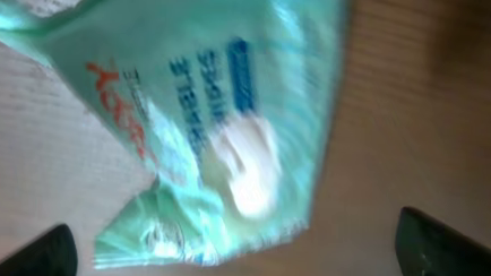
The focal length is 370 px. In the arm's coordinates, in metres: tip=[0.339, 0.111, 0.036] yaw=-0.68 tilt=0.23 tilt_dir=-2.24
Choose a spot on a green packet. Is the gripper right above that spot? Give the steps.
Green packet: pixel (204, 103)
Spot straight below the gripper: (223, 217)
Offset right in the image ≈ -0.004 m
Offset up in the image ≈ 0.040 m
Image right, in the arm's axes = (cos(yaw), sin(yaw)) = (cos(-0.68), sin(-0.68)) = (0.778, -0.629)
Image up, in the arm's axes = (-sin(yaw), cos(yaw)) = (0.629, 0.778)
Move = offset right · image right + offset up · image up = -0.004 · (0.778, -0.629) + 0.040 · (0.629, 0.778) = (0.022, 0.034) m
Target = tip + move = (0.339, 0.111) + (0.022, 0.034) = (0.361, 0.145) m
Length of the move = √(0.022² + 0.034²) = 0.040 m
Lined up (within 0.02 m)? 0.040 ≥ 0.02, so no
